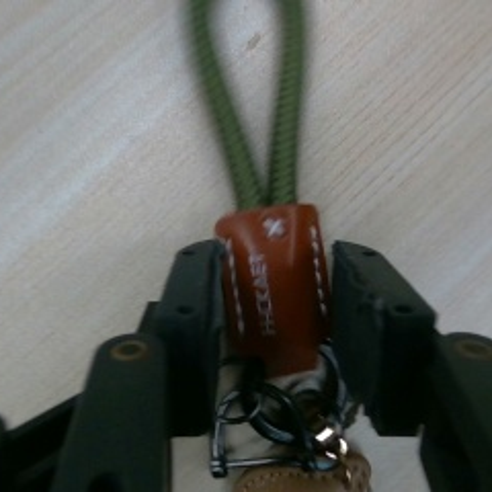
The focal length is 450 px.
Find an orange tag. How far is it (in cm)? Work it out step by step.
Position in the image: (273, 277)
Edge pixels: (266, 207), (285, 374)
Apparent span = √((285 - 266)² + (374 - 207)²) = 168 px
Physical span ≈ 3.7 cm
Distance = focal length · physical span / apparent span = 450 · 3.7 / 168 = 9.9 cm
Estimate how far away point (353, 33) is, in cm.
11.1
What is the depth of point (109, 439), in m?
0.052
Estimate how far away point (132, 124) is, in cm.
10.9
